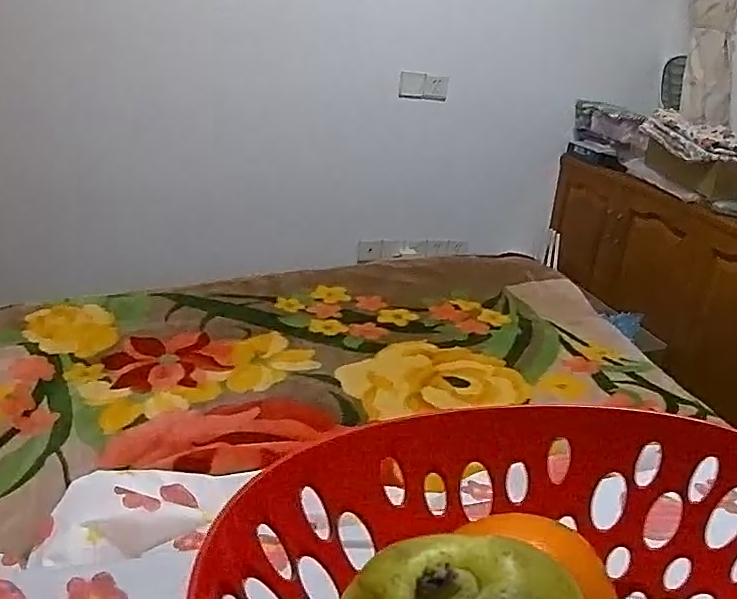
(1) In the actual world, pixel (69,236) is how far from pixel (281,8)? Roughly is fine.
Solution: 0.9 metres
(2) I want to know how far pixel (33,207) is from the camera. Roughly is fine.
Solution: 1.7 metres
(3) does pixel (565,416) sit further than 0.38 metres away from the lens
Write 1 for yes and 0 for no.
Solution: 0
(4) Please report the distance between the lens and pixel (69,236). Roughly is fine.
Solution: 1.8 metres
(5) Tell me the distance from the camera to pixel (243,297). Roughly is fine.
Solution: 1.3 metres
(6) How far is pixel (679,269) from me, looking through this camera? Roughly is fine.
Solution: 1.6 metres
(7) Estimate the camera's range to pixel (281,8). Roughly is fine.
Solution: 1.8 metres
